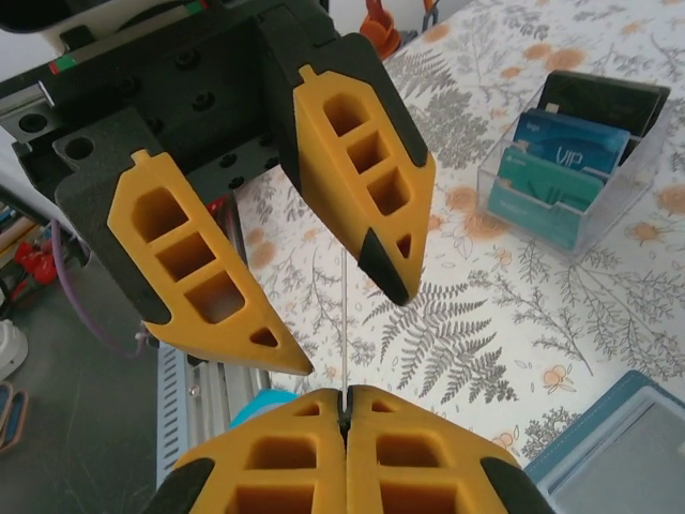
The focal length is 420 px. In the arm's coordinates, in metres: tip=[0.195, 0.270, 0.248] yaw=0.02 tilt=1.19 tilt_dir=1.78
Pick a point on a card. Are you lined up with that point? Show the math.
Card: pixel (574, 144)
Going straight down, the gripper lands: below the image
Error right in the image ≈ 0.117 m
Error up in the image ≈ 0.244 m
Image right, in the arm's axes = (cos(yaw), sin(yaw)) = (cos(0.02), sin(0.02)) = (1.000, 0.020)
Image up, in the arm's axes = (-sin(yaw), cos(yaw)) = (-0.020, 1.000)
Move = error right × image right + error up × image up = 0.117 × (1.000, 0.020) + 0.244 × (-0.020, 1.000) = (0.112, 0.246) m
Goal = tip + move = (0.195, 0.270) + (0.112, 0.246) = (0.307, 0.516) m
Length of the move = √(0.112² + 0.246²) = 0.270 m
Lined up (within 0.02 m)? 0.270 ≥ 0.02, so no
